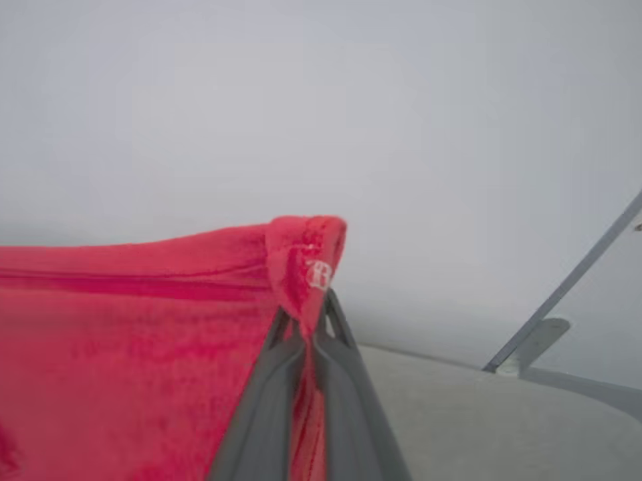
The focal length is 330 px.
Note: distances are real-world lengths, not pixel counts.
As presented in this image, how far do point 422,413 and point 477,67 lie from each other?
297 mm

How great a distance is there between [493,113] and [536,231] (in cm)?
16.2

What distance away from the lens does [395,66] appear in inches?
10.95

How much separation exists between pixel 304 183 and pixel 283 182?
0.024m

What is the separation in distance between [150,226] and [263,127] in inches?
9.83

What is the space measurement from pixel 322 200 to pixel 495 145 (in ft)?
0.602

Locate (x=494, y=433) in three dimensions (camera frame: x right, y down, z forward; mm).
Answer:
(150, 168, 292)

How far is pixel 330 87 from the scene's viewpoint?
297 millimetres

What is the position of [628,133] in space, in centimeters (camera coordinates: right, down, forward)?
(27.0, -9.4, 29.4)

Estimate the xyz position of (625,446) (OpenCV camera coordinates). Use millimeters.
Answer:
(270, 183, 292)

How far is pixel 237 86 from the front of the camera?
306 mm

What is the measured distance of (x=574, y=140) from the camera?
30.6 cm

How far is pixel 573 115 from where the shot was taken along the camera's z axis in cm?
28.9

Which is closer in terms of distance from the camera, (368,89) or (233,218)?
(368,89)

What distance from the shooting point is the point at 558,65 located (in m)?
0.263

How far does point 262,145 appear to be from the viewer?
13.74 inches

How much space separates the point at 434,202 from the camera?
0.376m

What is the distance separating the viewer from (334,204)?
39.3 centimetres

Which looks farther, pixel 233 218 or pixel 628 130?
pixel 233 218

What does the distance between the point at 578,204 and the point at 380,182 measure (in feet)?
0.673
